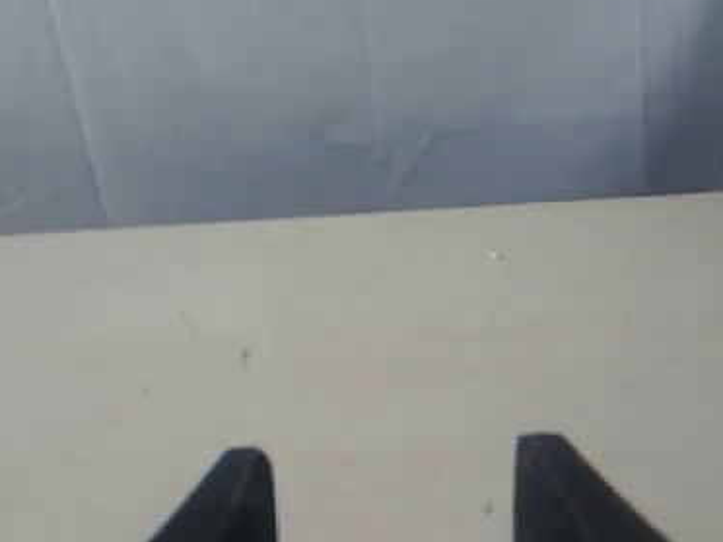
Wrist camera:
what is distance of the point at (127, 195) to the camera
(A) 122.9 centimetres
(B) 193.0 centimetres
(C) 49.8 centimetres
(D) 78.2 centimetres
D
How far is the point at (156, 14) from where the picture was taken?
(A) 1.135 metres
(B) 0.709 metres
B
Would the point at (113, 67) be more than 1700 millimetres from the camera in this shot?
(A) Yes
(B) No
B
